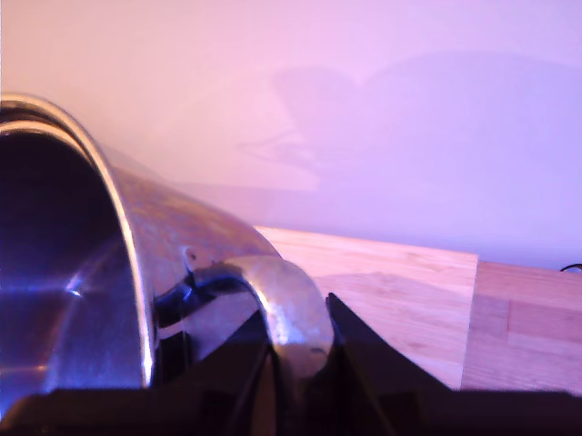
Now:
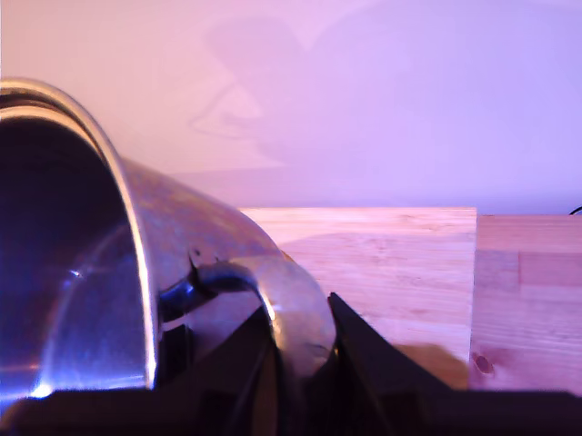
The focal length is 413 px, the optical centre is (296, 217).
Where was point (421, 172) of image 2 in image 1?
[425, 213]
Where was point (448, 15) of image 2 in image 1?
[469, 77]
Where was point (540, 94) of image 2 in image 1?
[544, 157]
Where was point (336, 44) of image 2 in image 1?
[362, 88]
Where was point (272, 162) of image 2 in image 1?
[285, 186]
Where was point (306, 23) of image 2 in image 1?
[337, 65]
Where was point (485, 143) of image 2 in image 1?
[488, 195]
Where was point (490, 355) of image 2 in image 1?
hidden
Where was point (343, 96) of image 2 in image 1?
[362, 135]
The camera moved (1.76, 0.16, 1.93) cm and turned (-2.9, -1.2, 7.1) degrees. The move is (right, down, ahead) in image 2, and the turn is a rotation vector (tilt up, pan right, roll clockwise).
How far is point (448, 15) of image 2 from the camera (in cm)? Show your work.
In image 1: (469, 77)
Lens distortion: small
Corrected for the turn = (469, 77) rotated by (2.9, 1.2, -7.1) degrees = (462, 30)
Disparity in y = 30 - 15 = 15 px
Pixels from centre = 30 - 217 = -187 px
Depth = (focal length * move down - pixels from centre * move ahead) / disparity = (413 * 0.16 - (-187) * 1.93) / 15 = (66.08 - (-360.91)) / 15 = 426.99 / 15 = 28.5 cm
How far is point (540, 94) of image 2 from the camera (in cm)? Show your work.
In image 1: (544, 157)
Lens distortion: small
Corrected for the turn = (544, 157) rotated by (2.9, 1.2, -7.1) degrees = (548, 103)
Disparity in y = 103 - 94 = 9 px, too small to triangulate
Depth ≈ 32.3 cm
